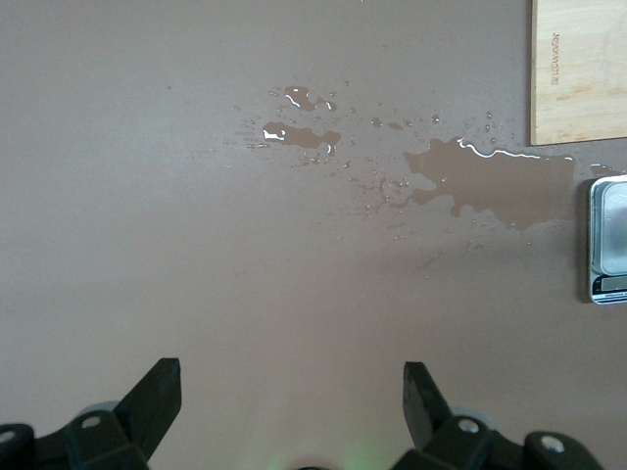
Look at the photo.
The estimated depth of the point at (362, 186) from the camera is 0.60 m.
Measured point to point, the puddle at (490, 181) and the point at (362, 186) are 0.20 m apart.
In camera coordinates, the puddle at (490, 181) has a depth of 0.59 m.
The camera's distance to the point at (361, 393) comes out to 0.67 m.
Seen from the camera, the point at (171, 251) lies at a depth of 0.63 m.
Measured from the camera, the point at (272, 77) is 0.57 m away.
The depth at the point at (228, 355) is 0.66 m.
